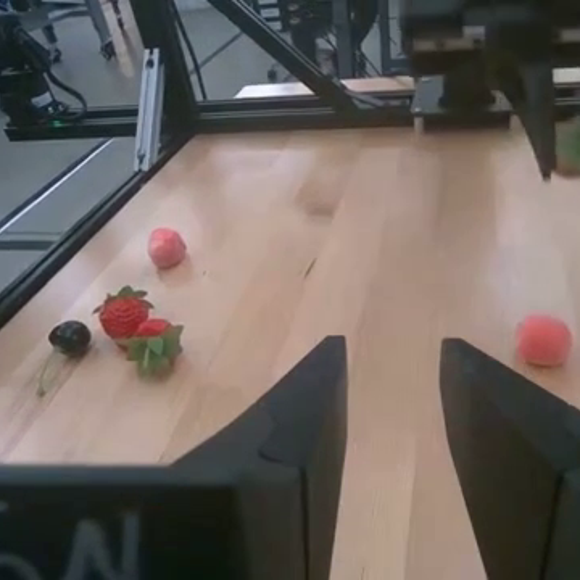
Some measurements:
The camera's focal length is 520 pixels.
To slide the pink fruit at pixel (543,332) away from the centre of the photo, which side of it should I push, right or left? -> left
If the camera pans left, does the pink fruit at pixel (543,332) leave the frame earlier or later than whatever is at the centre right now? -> earlier
